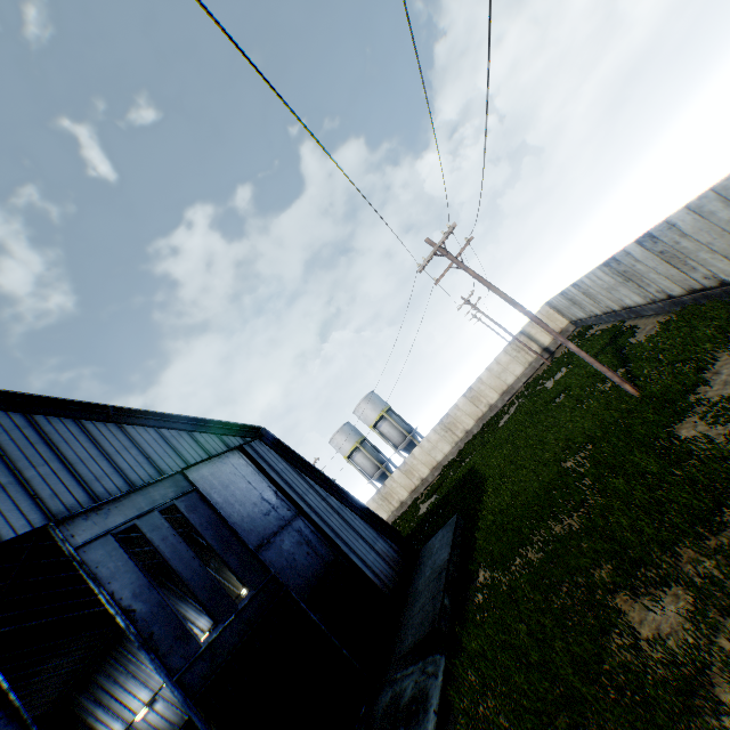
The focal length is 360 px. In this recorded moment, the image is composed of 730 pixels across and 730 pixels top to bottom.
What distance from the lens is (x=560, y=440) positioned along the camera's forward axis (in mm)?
15398

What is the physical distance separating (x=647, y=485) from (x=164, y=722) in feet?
117

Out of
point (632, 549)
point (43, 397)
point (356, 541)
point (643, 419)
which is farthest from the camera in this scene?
point (356, 541)

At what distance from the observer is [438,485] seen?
3362cm

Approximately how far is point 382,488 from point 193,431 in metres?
28.6

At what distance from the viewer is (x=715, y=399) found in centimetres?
956

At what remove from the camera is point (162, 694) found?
25.7 metres

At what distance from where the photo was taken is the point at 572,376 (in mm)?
20656

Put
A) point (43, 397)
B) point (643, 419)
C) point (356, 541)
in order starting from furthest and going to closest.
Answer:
point (356, 541), point (43, 397), point (643, 419)

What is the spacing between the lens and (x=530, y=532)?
39.7ft

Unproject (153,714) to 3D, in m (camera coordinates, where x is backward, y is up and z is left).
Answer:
(-26.28, -25.17, 15.23)

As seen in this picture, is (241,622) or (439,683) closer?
(439,683)

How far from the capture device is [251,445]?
1906cm

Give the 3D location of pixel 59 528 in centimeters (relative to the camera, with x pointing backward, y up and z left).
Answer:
(-1040, -466, 869)

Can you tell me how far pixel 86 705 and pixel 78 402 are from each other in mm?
28897

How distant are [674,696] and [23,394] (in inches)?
728

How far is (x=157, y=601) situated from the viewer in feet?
34.3

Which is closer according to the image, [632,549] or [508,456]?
[632,549]

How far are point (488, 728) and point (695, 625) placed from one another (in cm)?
485

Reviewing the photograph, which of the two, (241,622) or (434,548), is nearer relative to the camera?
(241,622)

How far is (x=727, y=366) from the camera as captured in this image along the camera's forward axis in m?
10.2

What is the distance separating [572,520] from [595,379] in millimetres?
9394

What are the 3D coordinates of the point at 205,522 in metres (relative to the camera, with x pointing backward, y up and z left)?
(-13.50, -5.84, 5.89)
